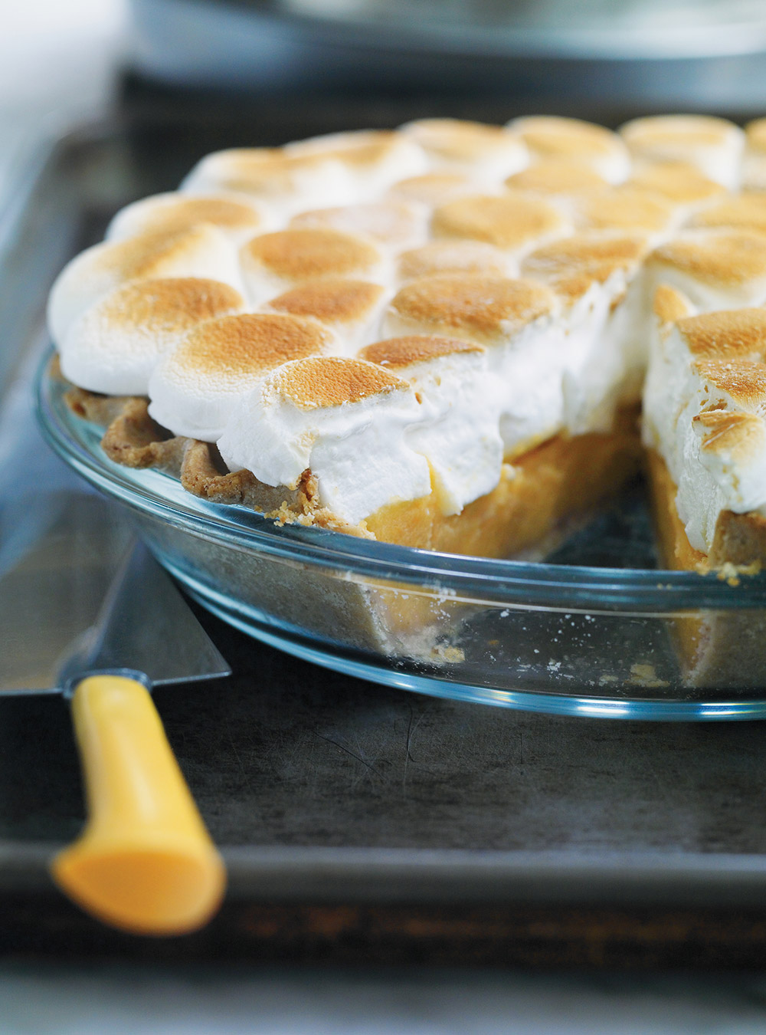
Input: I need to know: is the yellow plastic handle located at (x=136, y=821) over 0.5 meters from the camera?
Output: No.
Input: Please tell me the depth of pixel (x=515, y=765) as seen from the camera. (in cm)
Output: 41.2
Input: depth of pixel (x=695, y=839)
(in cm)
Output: 38.8
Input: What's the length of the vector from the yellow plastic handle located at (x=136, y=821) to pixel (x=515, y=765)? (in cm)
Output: 11.3
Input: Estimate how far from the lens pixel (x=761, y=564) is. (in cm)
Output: 41.0
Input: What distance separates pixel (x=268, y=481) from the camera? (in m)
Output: 0.427
